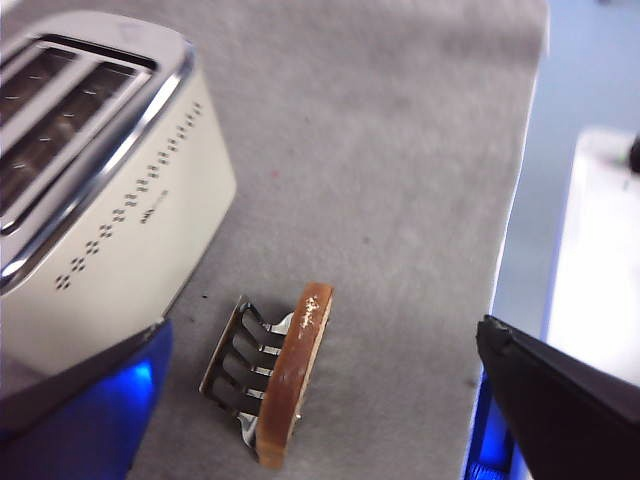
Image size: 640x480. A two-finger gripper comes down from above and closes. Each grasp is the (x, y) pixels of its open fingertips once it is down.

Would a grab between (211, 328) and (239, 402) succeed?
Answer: Yes

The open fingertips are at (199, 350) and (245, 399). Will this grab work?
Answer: Yes

